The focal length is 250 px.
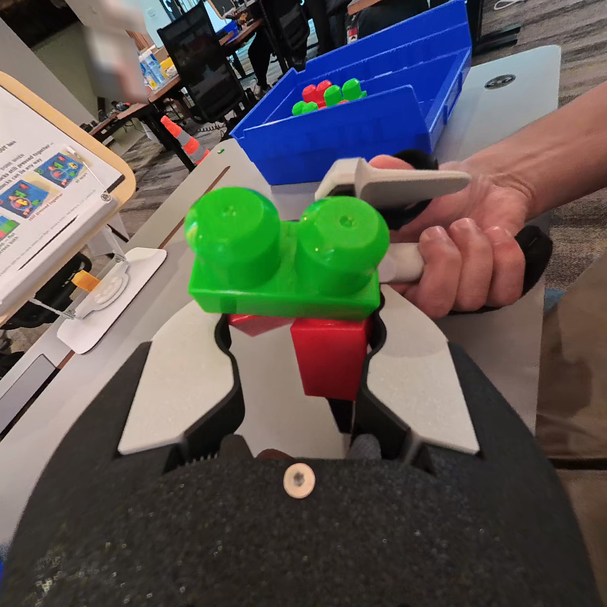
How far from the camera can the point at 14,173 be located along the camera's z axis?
33.8cm

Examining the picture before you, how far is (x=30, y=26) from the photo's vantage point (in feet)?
15.513

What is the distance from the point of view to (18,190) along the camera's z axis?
0.337 metres

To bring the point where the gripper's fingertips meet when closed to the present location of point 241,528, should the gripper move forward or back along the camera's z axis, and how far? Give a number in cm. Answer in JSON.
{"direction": "back", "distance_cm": 10.0}

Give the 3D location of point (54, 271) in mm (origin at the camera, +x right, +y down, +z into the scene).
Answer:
(-343, -45, 351)

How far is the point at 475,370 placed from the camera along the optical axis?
7.7 cm

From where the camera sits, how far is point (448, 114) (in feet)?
1.036

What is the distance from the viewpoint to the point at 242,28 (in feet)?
9.356

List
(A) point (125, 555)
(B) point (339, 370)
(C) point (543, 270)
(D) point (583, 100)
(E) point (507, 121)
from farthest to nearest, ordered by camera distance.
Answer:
(E) point (507, 121) → (D) point (583, 100) → (C) point (543, 270) → (B) point (339, 370) → (A) point (125, 555)

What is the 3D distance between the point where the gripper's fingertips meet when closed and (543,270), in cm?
14.8

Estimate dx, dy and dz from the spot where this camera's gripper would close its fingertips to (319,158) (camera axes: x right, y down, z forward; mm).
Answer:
(25, -201, 227)

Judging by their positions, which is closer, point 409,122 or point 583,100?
point 583,100

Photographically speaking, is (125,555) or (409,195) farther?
(409,195)

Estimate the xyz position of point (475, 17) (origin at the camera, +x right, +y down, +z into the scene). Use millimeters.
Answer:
(1085, -1806, 1609)

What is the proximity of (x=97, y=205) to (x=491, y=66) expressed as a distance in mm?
628

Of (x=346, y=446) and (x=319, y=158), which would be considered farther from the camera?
(x=319, y=158)

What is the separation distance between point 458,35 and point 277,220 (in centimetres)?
48.2

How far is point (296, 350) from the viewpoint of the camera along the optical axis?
0.342 feet

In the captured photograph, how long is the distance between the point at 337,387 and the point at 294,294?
0.059 m

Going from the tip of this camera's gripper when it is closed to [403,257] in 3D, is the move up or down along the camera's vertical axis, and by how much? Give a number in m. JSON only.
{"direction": "up", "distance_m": 0.020}

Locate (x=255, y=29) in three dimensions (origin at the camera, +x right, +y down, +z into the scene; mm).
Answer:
(-493, -2803, 2603)

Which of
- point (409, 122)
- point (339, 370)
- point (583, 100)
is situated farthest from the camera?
point (409, 122)

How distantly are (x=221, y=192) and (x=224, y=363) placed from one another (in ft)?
0.162

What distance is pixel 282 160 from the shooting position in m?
0.405

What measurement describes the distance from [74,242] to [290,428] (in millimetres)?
389

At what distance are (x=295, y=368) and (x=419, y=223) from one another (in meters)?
0.162

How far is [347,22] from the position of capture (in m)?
1.574
